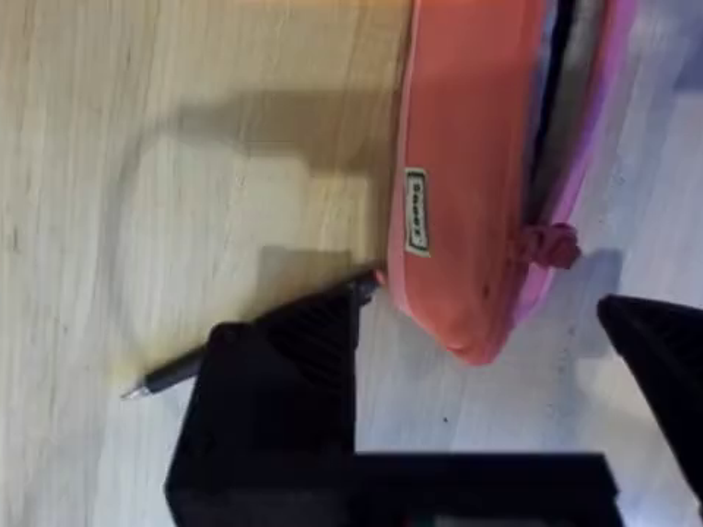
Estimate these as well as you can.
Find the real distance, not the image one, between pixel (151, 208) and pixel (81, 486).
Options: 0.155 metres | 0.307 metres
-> 0.155 metres
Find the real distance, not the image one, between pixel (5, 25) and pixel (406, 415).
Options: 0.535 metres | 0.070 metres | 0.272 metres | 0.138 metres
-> 0.272 metres
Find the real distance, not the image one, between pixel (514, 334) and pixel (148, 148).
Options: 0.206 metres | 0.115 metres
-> 0.206 metres
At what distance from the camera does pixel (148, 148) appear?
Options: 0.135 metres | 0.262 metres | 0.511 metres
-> 0.262 metres
